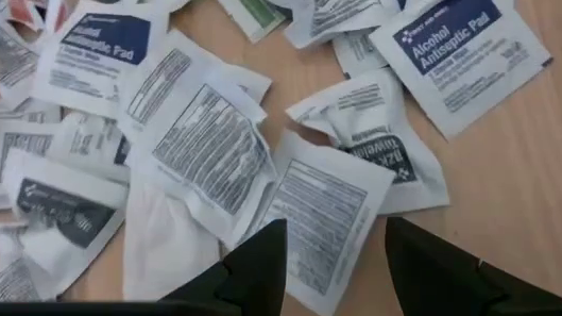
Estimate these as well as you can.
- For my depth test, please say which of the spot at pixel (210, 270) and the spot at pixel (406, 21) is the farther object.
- the spot at pixel (406, 21)
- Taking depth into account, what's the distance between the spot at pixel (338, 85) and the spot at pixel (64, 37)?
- 4.8 inches
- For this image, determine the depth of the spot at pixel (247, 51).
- 6.0 inches
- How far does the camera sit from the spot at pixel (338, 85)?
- 5.3 inches
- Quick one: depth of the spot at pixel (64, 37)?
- 6.1 inches
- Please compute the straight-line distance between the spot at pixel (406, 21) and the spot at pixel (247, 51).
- 2.6 inches
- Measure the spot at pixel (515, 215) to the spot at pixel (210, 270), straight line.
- 4.2 inches
